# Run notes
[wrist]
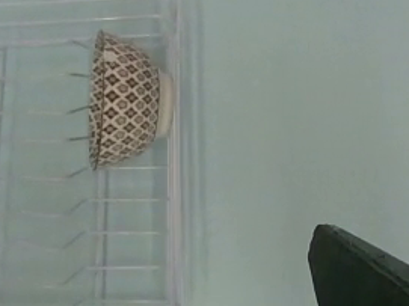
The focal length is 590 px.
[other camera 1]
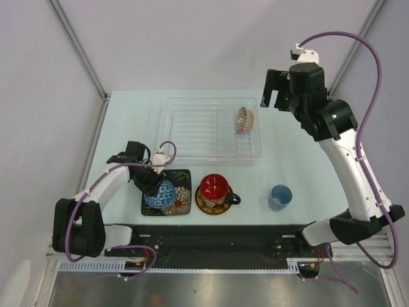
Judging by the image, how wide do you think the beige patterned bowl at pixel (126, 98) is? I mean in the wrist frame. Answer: 68 mm
